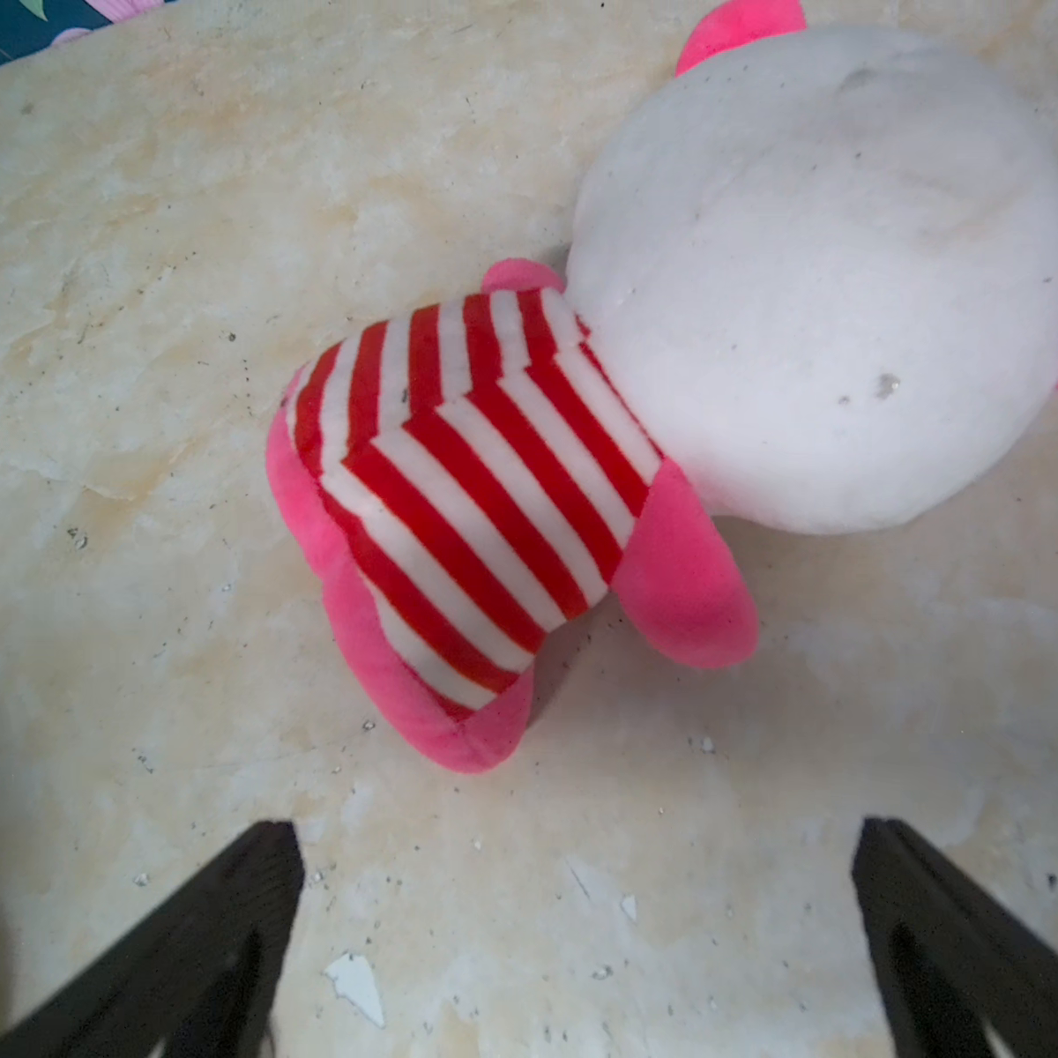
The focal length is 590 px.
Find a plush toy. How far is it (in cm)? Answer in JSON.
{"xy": [842, 292], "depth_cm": 10.7}
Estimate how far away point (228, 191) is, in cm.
24.8
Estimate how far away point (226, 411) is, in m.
0.219
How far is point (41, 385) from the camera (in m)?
0.239
